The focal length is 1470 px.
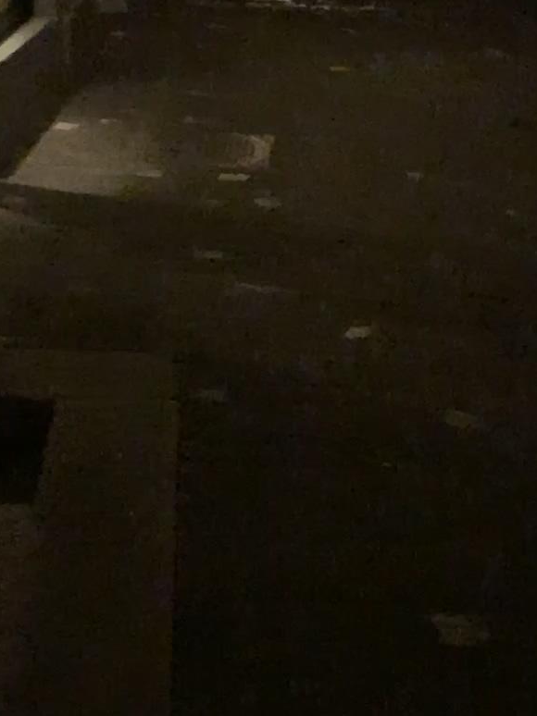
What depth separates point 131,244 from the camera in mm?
4649

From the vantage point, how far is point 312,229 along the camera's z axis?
15.9 ft

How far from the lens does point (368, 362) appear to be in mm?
3753

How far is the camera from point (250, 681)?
2.42 meters

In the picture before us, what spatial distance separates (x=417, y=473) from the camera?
10.4ft

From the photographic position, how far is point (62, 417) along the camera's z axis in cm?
340

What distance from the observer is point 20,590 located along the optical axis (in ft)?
9.34

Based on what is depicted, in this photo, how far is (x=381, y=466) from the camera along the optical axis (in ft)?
10.5

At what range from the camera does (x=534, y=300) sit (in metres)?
4.25
